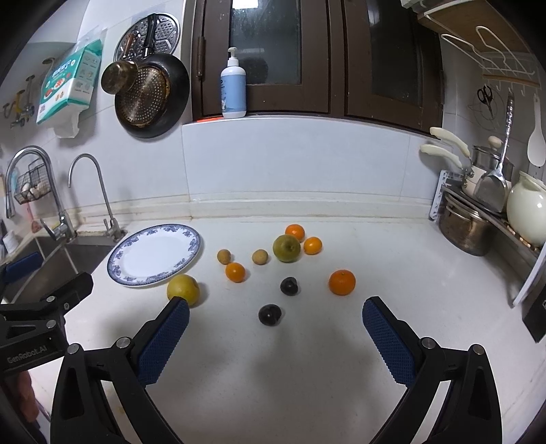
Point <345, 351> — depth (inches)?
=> 8.8
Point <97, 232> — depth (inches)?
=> 19.2
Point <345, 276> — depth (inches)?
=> 11.7
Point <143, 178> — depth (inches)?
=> 19.0
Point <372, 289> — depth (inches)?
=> 12.4
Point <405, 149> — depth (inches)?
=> 17.7
